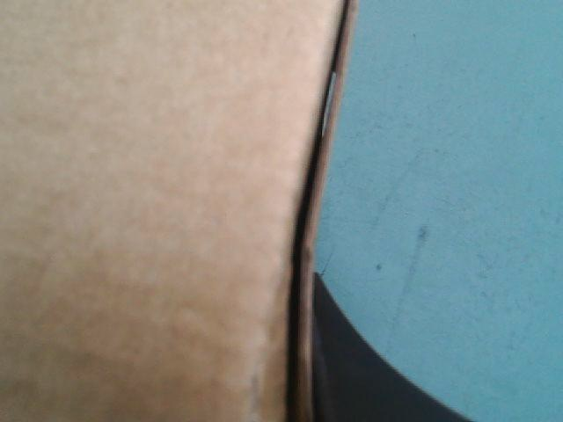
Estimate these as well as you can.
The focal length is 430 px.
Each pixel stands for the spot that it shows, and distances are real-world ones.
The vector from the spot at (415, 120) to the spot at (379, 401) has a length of 26.9 centimeters.
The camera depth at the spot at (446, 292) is 28.2 centimeters.
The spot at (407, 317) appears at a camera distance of 27.9 centimeters.
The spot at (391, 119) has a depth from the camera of 30.8 centimeters.
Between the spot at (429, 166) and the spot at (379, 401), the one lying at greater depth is the spot at (429, 166).
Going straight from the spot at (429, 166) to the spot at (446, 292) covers 8.4 centimeters.
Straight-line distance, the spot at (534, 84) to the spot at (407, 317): 18.9 centimeters.
